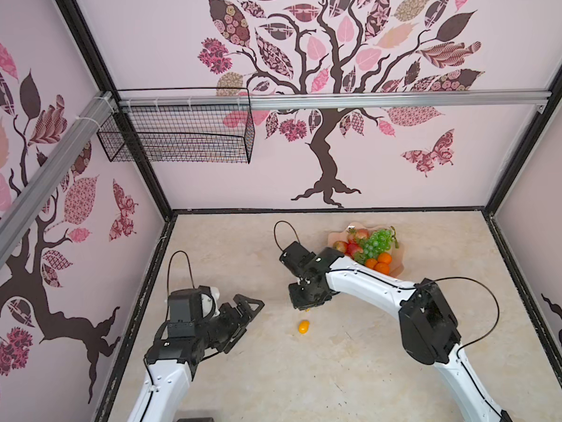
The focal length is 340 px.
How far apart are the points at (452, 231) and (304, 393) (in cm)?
72.5
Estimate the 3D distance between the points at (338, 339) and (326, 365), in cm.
7.7
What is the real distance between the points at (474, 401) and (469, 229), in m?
0.686
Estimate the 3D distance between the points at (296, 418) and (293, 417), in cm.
1.0
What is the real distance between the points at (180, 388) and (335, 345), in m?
0.463
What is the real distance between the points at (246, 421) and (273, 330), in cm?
23.4
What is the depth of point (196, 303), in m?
0.657
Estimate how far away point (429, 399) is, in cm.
83.2
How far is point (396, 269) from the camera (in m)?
1.030
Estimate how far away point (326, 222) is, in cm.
120.3
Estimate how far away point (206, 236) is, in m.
1.163
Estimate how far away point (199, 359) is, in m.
0.615
